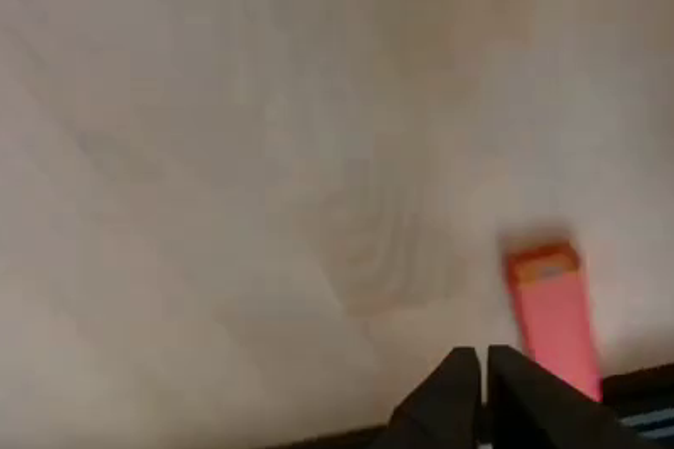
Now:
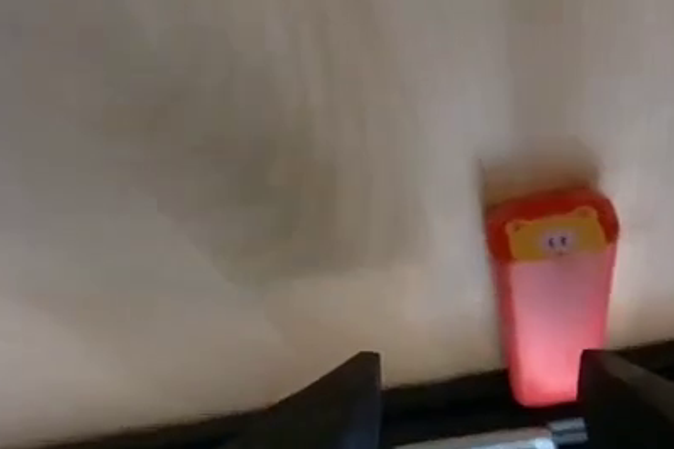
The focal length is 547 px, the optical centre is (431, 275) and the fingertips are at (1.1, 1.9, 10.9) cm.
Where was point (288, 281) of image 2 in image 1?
[383, 312]
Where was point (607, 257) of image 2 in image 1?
[577, 281]
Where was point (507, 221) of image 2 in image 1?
[515, 263]
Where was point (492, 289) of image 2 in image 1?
[514, 314]
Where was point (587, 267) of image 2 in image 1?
[566, 284]
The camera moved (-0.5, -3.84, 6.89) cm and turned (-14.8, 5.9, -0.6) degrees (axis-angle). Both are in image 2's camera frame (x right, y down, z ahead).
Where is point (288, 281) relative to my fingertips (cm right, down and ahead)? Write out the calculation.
Same point in image 1: (383, 312)
Lens distortion: small
Without the rotation = (383, 312) rotated by (14.8, -5.9, 0.6) degrees = (324, 168)
Shift in y = 168 - 281 = -113 px
Pixels from centre = 168 - 275 = -107 px
Depth = (focal length * move down - pixels from centre * move ahead) / shift = (547 * (-3.84) - (-107) * 6.89) / (-113) = (-2100.48 - (-737.23)) / (-113) = -1363.25 / (-113) = 12.1 cm
Right of the camera = (x - centre x) * depth / focal length = (288 - 431) * 12.1 / 547 = -3.2 cm
Down from the camera = (y - centre y) * depth / focal length = (281 - 275) * 12.1 / 547 = 0.1 cm
Offset = (right, down, depth) - fingertips = (-3.2, 0.1, 12.1) - (1.1, 1.9, 10.9) = (-4.3, -1.8, 1.2) cm
Would the fingertips close on that exact spot? no
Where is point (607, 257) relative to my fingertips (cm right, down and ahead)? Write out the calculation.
Same point in image 1: (577, 281)
Lens distortion: small
Without the rotation = (577, 281) rotated by (14.8, -5.9, 0.6) degrees = (522, 140)
Shift in y = 140 - 257 = -117 px
Pixels from centre = 140 - 275 = -135 px
Depth = (focal length * move down - pixels from centre * move ahead) / shift = (547 * (-3.84) - (-135) * 6.89) / (-117) = (-2100.48 - (-930.15)) / (-117) = -1170.33 / (-117) = 10.0 cm
Right of the camera = (x - centre x) * depth / focal length = (607 - 431) * 10.0 / 547 = 3.2 cm
Down from the camera = (y - centre y) * depth / focal length = (257 - 275) * 10.0 / 547 = -0.3 cm
Offset = (right, down, depth) - fingertips = (3.2, -0.3, 10.0) - (1.1, 1.9, 10.9) = (2.1, -2.2, -0.9) cm
Would the fingertips close on that exact spot? no
